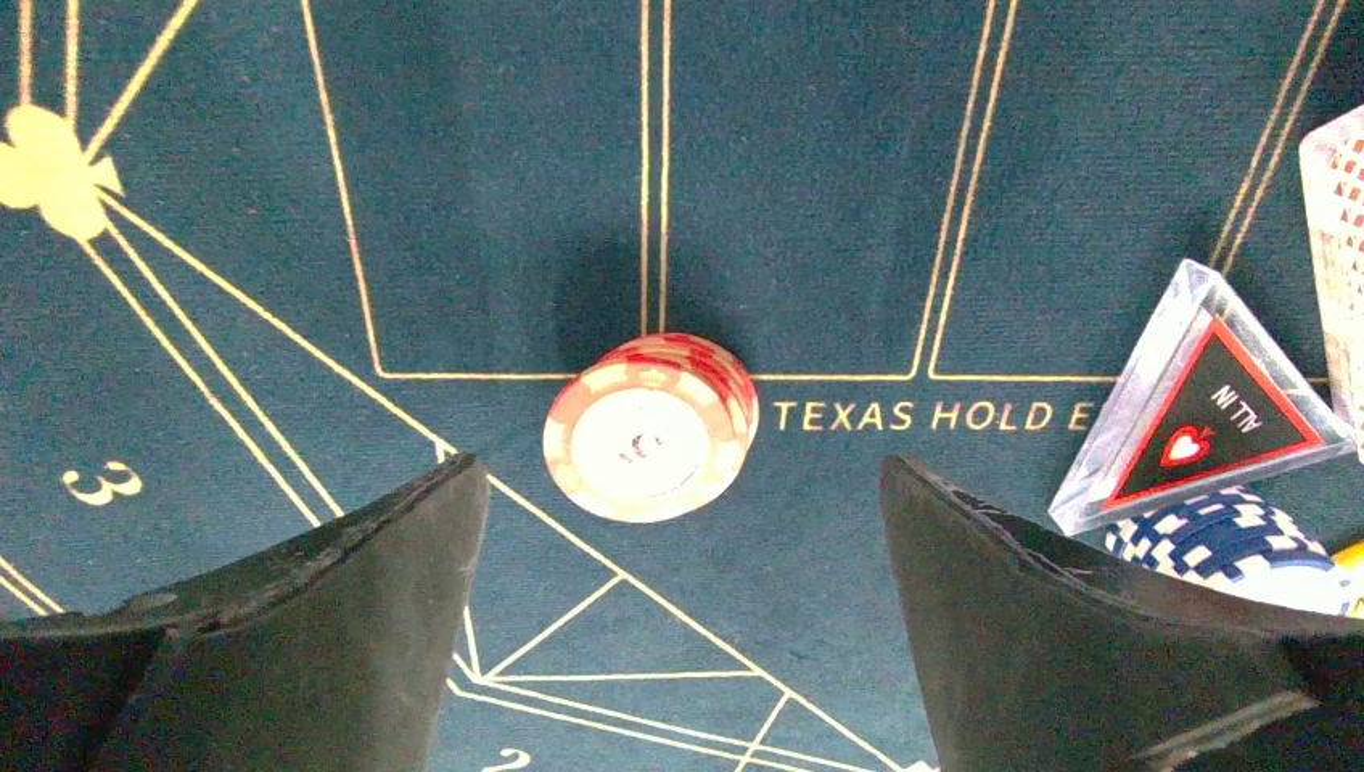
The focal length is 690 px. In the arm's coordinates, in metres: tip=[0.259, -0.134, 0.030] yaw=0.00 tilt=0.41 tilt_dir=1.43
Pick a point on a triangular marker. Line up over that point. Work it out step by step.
Triangular marker: pixel (1215, 418)
Spot straight below the gripper: (675, 469)
Error right in the image ~ 0.128 m
Error up in the image ~ 0.004 m
Image right, in the arm's axes = (cos(yaw), sin(yaw)) = (cos(0.00), sin(0.00)) = (1.000, 0.000)
Image up, in the arm's axes = (-sin(yaw), cos(yaw)) = (0.000, 1.000)
Move = error right * image right + error up * image up = 0.128 * (1.000, 0.000) + 0.004 * (0.000, 1.000) = (0.128, 0.004) m
New position = tip + move = (0.259, -0.134) + (0.128, 0.004) = (0.387, -0.130) m
Length of the move = sqrt(0.128**2 + 0.004**2) = 0.128 m
Lined up to begin with (within 0.02 m)? 0.128 >= 0.02, so no
